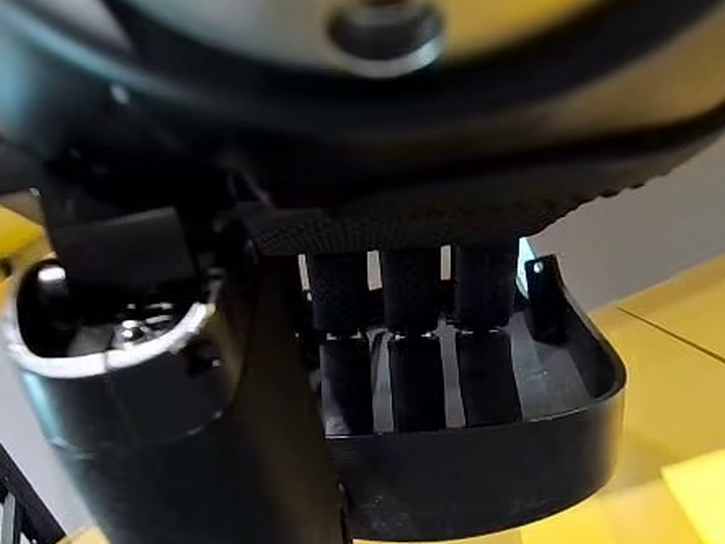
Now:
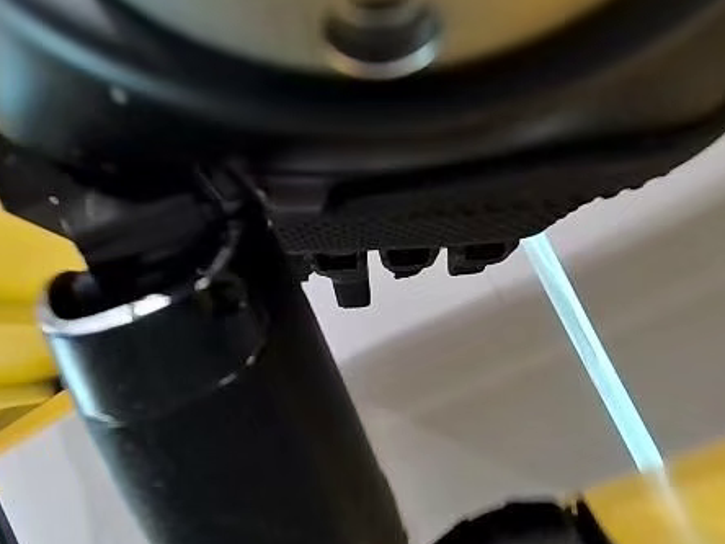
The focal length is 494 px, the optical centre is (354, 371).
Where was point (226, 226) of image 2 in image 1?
on the gripper
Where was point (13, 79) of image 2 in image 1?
on the gripper
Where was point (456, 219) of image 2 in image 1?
on the gripper
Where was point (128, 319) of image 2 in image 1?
moved
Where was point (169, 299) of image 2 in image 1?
moved
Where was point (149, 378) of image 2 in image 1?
on the gripper
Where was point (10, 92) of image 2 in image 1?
on the gripper
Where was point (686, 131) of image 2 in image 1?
on the gripper
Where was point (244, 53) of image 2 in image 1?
on the gripper
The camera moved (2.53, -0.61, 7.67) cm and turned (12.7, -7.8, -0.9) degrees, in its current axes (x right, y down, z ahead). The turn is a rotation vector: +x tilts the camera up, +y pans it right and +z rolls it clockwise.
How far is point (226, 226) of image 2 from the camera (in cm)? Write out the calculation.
Same point in image 1: it moves with the camera, so can't triangulate
Estimated depth: about 5.9 cm
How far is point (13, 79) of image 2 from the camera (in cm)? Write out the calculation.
Same point in image 1: it moves with the camera, so can't triangulate
Estimated depth: about 5.1 cm
